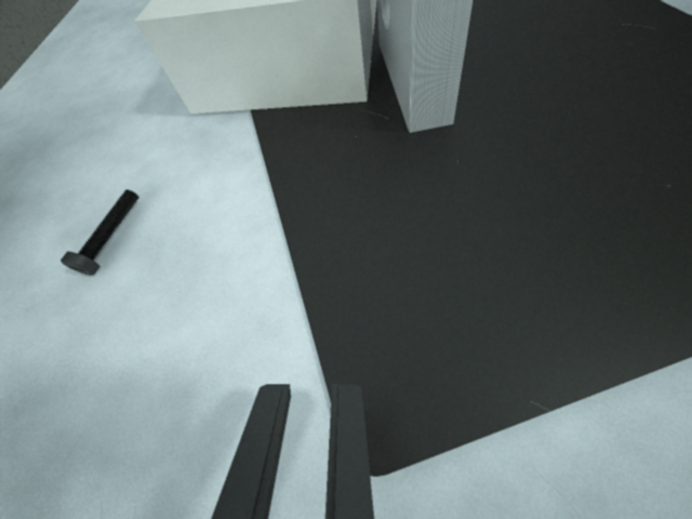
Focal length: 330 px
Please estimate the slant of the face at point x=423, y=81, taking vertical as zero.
~0 deg.
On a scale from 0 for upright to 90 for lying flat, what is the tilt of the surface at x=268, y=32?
~0 deg.
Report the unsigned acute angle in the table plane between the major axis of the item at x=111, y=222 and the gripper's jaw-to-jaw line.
~75 deg.
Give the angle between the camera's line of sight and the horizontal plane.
~58 deg.
